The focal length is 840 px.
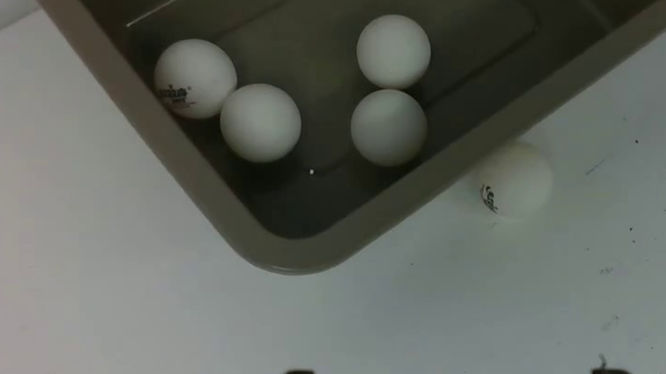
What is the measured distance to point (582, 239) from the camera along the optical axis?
445mm

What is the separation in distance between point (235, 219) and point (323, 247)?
36 millimetres

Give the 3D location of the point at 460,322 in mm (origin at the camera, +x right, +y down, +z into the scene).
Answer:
(65, 69, 421)

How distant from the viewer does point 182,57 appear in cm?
42.3

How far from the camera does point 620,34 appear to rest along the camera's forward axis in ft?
1.19

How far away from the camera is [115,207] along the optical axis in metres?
0.44

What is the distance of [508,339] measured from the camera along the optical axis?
1.375 feet

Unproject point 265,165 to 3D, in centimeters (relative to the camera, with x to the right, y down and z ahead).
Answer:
(-3.5, -1.1, 45.0)

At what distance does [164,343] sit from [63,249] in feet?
0.23

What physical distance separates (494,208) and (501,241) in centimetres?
2.2

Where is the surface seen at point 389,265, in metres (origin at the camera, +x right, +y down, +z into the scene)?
(0.029, 0.041, 0.432)

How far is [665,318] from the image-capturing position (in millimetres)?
429

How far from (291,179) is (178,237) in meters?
0.06

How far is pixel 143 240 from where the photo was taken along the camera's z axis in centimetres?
43.0

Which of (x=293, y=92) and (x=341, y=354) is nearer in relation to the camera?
(x=341, y=354)

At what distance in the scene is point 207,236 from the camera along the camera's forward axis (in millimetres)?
433

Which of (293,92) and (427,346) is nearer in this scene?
(427,346)

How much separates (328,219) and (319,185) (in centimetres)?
2.0

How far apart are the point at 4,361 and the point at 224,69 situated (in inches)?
6.75

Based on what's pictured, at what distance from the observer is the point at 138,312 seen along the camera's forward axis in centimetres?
41.5
